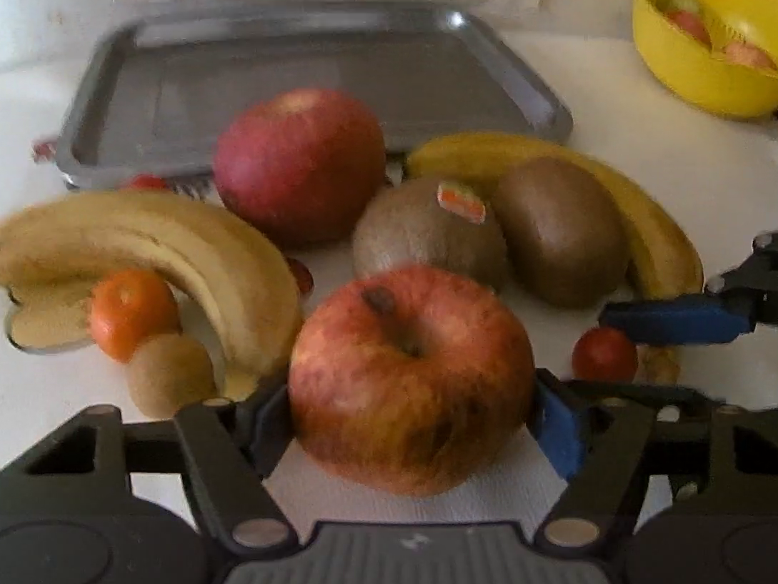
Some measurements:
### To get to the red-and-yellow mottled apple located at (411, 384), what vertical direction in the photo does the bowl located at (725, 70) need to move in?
Down

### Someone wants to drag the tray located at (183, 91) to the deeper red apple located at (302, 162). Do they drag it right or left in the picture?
Right

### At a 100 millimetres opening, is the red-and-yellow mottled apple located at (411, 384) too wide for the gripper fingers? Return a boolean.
False

